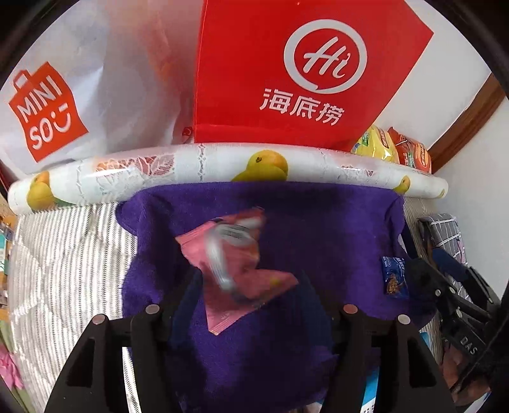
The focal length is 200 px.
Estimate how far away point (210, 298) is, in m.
0.129
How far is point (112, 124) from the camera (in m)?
0.126
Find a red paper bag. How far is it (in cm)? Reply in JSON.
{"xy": [304, 72], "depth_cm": 13.7}
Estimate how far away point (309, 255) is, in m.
0.198
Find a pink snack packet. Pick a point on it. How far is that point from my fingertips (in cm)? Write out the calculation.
Where the fingertips would meet: pixel (250, 271), depth ≈ 13.1 cm
Pink snack packet: pixel (221, 247), depth ≈ 12.8 cm
Forward = object depth − fingertip depth = 12.8 − 13.1 = -0.3 cm
Right of the fingertips ≈ -1.9 cm
Down from the fingertips ≈ -1.7 cm
Total distance = √(forward² + right² + down²) = √((-0.3)² + (-1.9)² + (-1.7)²) = 2.6 cm
